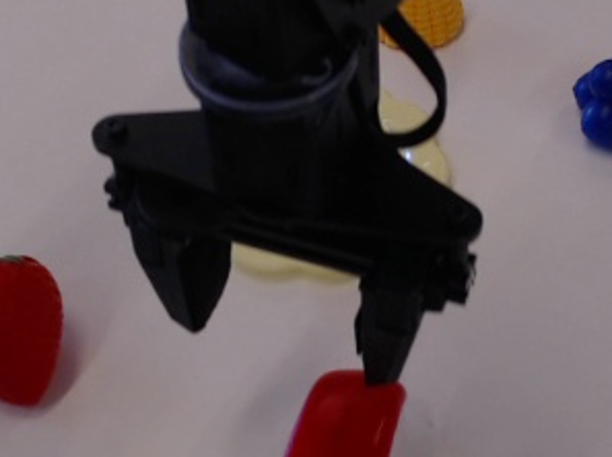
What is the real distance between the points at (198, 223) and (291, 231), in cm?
2.7
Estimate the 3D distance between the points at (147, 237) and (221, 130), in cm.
5.3
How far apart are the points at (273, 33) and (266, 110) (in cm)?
1.9
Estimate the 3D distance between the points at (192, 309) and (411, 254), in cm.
7.6
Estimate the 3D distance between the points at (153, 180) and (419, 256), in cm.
7.3
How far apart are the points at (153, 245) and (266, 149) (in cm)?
5.9
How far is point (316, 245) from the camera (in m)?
0.322
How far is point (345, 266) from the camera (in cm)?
32.5
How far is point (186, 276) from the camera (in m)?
0.341
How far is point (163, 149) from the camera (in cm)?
31.8
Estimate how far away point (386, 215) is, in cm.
30.4
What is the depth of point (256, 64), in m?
0.267
